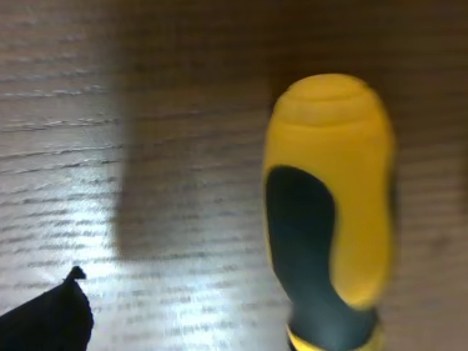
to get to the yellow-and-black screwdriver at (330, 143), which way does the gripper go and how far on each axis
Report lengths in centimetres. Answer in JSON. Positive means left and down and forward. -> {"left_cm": -1.0, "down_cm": -4.4, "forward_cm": -0.1}
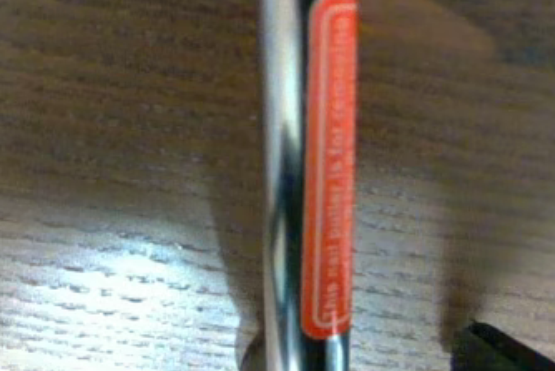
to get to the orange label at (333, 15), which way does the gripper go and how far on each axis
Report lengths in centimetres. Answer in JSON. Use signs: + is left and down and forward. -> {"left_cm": -1.4, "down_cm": -6.1, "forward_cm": -1.3}
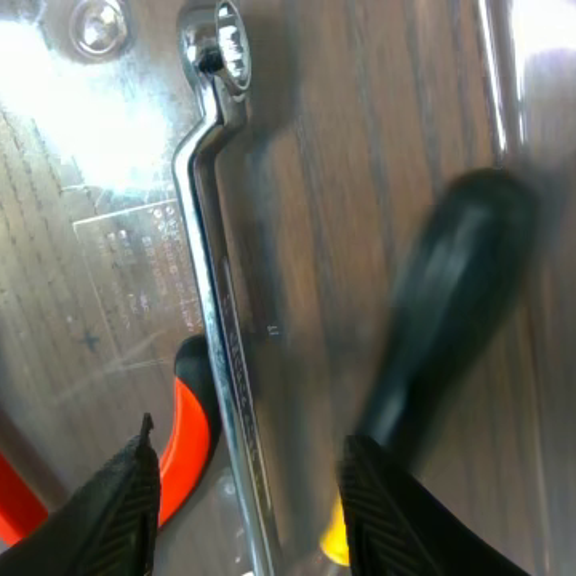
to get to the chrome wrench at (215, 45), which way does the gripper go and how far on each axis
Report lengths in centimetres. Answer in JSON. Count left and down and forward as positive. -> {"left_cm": 0.7, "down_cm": -7.2, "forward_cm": 4.8}
